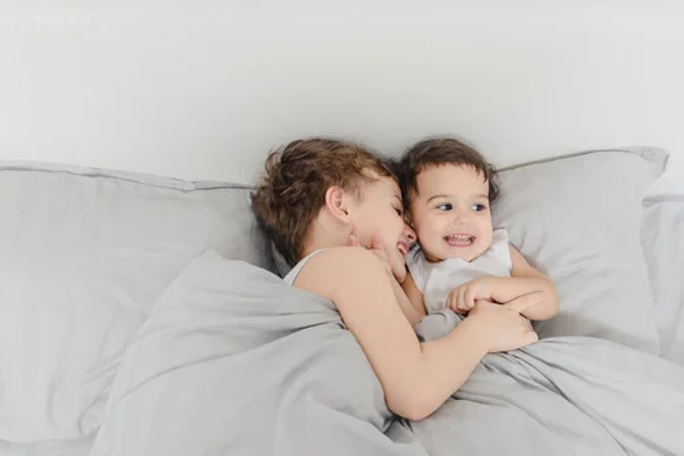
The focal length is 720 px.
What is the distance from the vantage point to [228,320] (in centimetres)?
94

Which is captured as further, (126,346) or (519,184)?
(519,184)

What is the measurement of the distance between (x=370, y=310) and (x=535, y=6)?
0.57 m

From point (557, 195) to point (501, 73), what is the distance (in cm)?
22

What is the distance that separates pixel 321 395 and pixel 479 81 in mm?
595

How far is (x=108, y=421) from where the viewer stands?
90cm

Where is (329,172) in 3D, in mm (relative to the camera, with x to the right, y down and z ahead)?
(-19, -86, 1113)

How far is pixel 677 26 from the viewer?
1.17 m

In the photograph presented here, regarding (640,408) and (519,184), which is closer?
(640,408)

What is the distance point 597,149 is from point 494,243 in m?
0.28

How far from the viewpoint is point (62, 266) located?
3.34ft

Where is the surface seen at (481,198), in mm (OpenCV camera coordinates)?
(222, -47, 1147)

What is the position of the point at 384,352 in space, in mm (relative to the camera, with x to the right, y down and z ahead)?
(56, 164, 943)

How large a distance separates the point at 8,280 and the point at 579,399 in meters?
0.81

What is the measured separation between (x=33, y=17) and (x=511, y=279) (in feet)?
2.70

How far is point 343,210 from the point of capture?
3.62 feet

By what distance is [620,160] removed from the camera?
1224 millimetres

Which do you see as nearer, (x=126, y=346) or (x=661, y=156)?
(x=126, y=346)

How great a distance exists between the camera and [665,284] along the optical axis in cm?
122

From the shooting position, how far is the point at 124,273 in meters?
1.04

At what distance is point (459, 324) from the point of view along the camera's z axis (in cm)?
103
